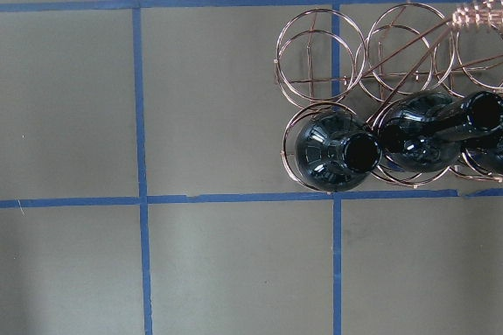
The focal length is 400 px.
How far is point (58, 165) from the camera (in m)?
0.502
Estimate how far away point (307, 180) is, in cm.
36.6
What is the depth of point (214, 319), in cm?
52.2
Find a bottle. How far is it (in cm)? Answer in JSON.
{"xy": [348, 143], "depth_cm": 25.4}
